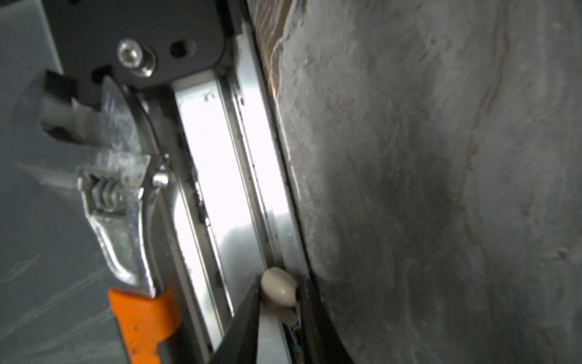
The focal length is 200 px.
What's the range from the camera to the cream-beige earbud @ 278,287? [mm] Around 91 millimetres
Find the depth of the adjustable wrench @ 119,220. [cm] Around 8.0 centimetres
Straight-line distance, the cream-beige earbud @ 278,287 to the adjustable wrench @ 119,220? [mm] Around 70 millimetres
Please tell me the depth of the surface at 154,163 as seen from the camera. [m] Around 0.077 metres
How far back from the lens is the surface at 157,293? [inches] Around 3.3 inches
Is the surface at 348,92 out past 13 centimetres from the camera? No
